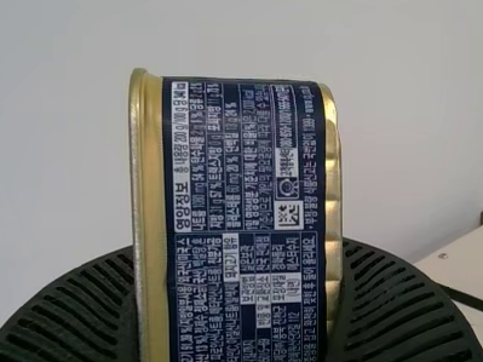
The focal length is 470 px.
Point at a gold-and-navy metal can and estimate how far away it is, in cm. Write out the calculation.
Position in the image: (235, 156)
Endpoints: (136, 259), (341, 250)
Size in the image = sqrt((341 - 136)^2 + (259 - 250)^2) = 205 px
Real size ≈ 4.5 cm
Depth = focal length * real size / size in the image = 470 * 4.5 / 205 = 10.3 cm
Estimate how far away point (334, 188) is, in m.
0.106
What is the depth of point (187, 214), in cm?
10.0
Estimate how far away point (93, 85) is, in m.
0.438
